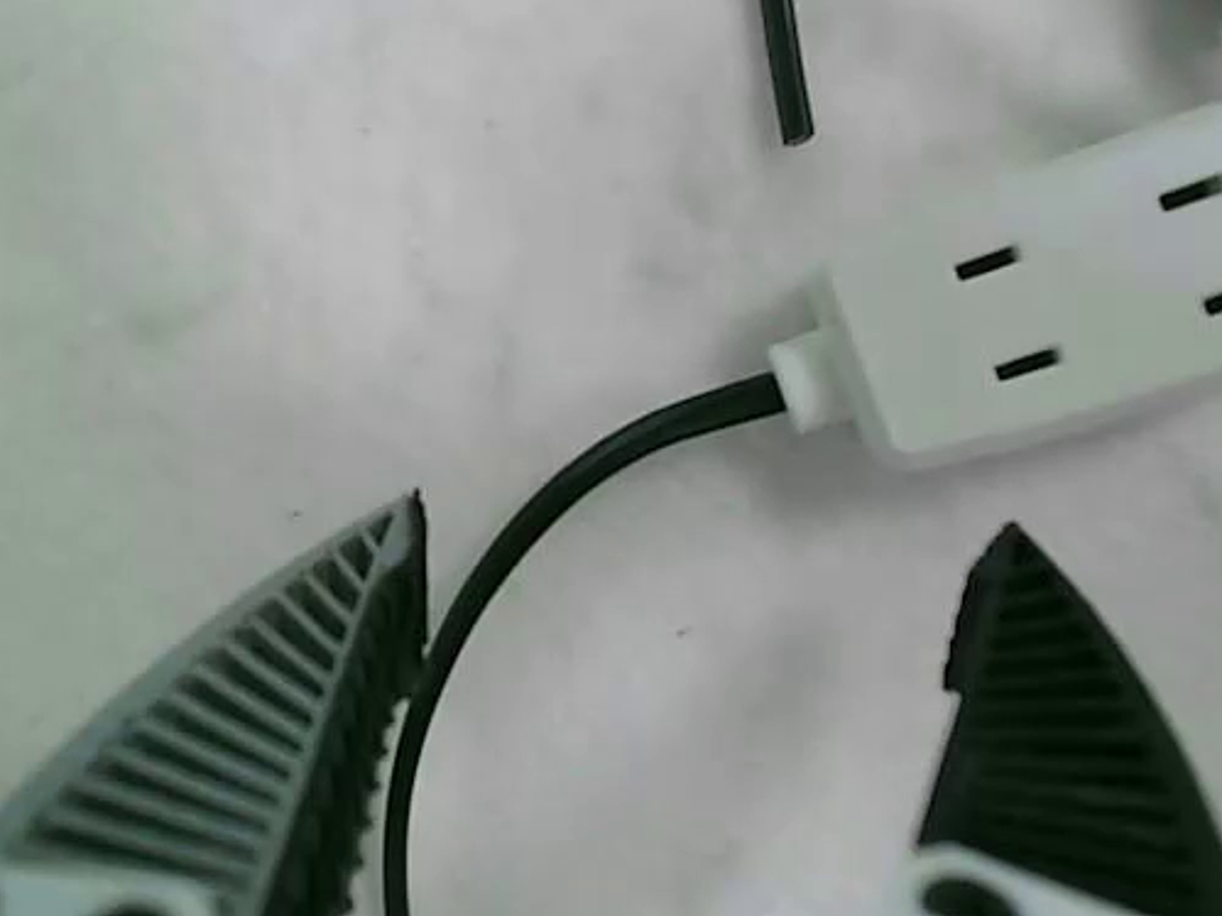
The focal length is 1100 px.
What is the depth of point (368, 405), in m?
0.153
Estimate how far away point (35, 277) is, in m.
0.165
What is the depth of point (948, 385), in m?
0.120
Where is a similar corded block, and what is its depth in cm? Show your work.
Position in the image: (1049, 302)
Edges: (997, 174), (1070, 430)
Size in pixels = √((1070 − 997)² + (430 − 174)²) = 266 px
Real size ≈ 2.9 cm
Depth = focal length × real size / size in pixels = 1100 × 2.9 / 266 = 12.0 cm
